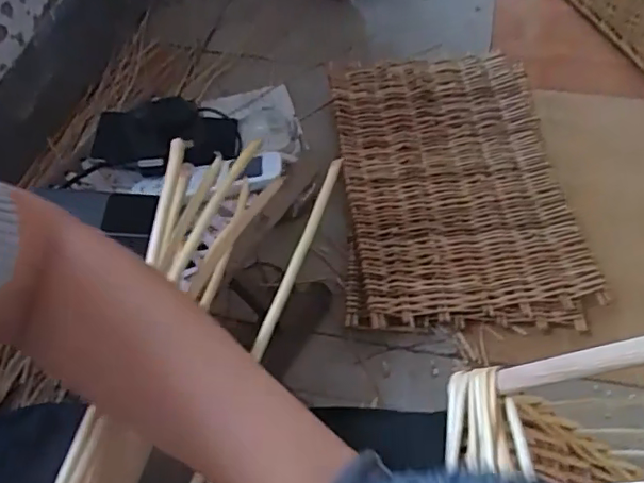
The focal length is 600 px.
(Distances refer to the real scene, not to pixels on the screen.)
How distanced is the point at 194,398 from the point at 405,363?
61.5 centimetres

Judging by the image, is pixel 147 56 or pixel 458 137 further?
pixel 147 56

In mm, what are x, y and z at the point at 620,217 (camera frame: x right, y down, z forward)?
(486, -39, 950)

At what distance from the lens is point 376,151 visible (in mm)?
1048

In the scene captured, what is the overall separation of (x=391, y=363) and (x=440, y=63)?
2.105ft

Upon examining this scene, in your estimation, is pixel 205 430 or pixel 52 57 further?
pixel 52 57

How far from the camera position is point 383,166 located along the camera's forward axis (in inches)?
40.67

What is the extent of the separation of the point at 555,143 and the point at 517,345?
53.0cm

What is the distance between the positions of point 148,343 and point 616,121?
1217 mm

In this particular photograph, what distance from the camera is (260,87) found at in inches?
50.03

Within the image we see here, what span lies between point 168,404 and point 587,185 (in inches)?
35.60

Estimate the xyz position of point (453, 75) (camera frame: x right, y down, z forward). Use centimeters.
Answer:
(26.5, -33.4, 118.3)

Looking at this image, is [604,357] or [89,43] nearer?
[604,357]

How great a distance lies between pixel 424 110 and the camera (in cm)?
112.8

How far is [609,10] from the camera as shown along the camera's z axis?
4.628ft

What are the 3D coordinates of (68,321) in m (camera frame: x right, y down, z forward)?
(-0.126, 0.040, 0.303)

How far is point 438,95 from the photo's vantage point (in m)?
1.159

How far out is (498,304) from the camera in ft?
2.859

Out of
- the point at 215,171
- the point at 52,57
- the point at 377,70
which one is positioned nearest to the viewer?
the point at 215,171

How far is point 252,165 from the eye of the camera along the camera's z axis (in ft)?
2.112

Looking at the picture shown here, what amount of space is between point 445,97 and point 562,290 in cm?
46.8

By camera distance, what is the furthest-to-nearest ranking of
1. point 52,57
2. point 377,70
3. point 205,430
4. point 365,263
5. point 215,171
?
point 377,70
point 52,57
point 365,263
point 215,171
point 205,430

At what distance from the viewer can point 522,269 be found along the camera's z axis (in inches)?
35.71
